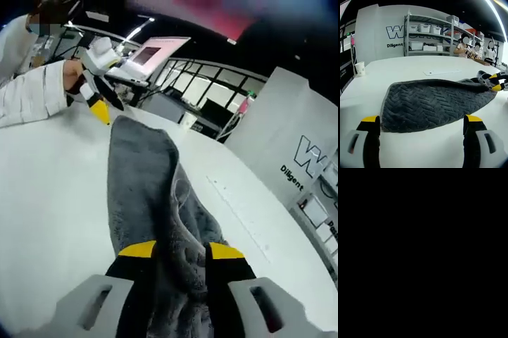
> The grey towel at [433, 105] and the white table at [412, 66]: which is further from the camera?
The white table
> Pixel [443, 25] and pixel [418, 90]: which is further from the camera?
Pixel [443, 25]
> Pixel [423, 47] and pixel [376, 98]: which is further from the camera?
Pixel [423, 47]
